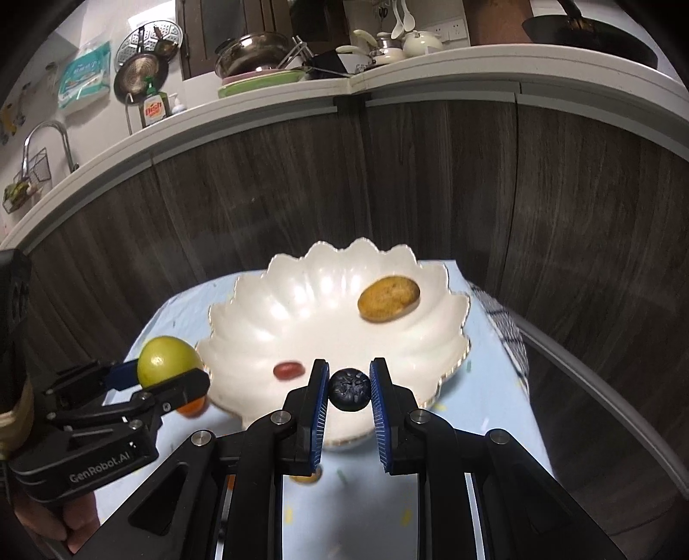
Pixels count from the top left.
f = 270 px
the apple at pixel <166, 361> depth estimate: 129 mm.
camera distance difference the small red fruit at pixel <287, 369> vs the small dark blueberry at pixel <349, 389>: 163 mm.
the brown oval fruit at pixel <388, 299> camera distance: 305 mm.
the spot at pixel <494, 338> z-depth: 268 mm.
